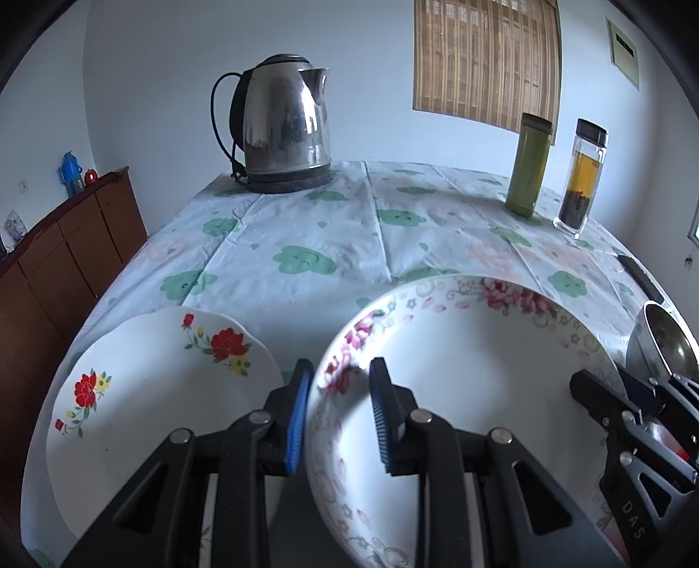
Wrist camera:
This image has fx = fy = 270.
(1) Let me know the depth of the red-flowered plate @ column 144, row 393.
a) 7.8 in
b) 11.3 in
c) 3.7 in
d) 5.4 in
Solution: d
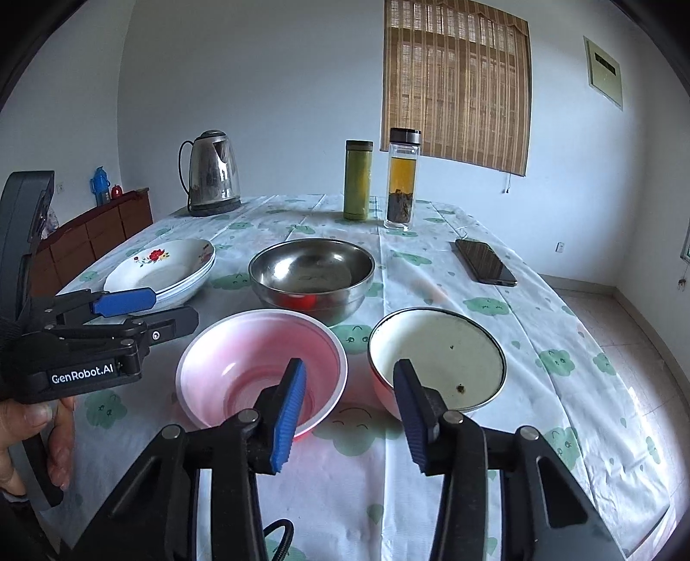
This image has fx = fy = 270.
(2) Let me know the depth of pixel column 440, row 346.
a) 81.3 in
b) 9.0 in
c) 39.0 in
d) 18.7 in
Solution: b
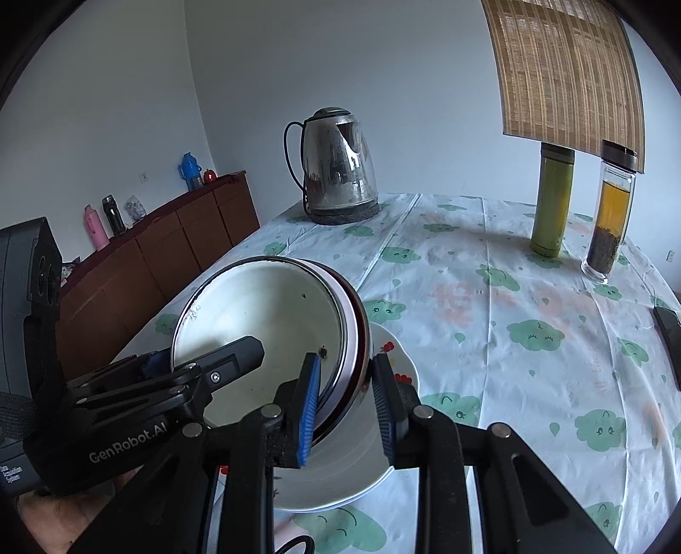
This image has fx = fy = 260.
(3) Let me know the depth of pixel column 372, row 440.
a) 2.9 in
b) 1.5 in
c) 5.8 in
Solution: c
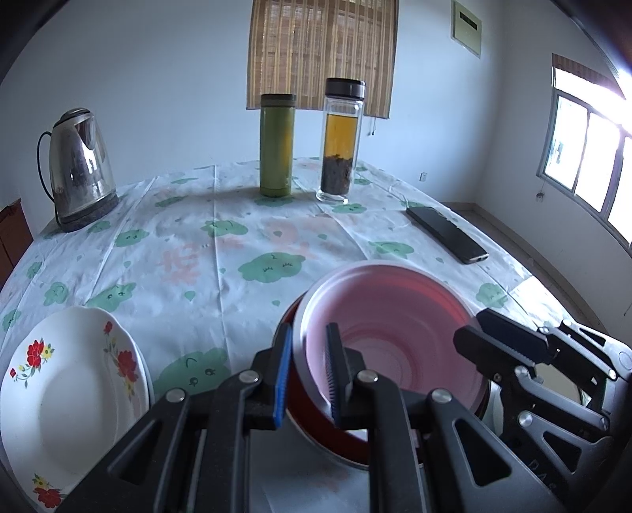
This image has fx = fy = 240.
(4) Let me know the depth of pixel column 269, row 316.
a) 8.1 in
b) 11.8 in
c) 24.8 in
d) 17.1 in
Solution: a
